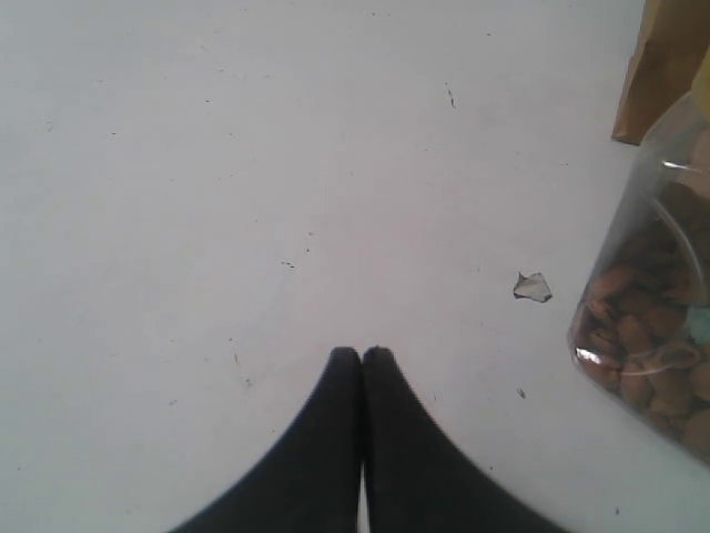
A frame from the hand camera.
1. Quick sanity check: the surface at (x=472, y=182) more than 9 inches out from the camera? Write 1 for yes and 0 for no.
1
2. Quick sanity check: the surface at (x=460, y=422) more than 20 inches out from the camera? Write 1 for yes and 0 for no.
0
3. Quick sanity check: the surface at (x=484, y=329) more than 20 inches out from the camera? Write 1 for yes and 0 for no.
0
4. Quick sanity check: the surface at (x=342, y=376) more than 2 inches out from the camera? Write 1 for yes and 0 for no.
1
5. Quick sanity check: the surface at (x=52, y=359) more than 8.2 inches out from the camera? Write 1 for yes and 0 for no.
1
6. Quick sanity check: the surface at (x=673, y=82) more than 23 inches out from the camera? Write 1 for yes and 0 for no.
0
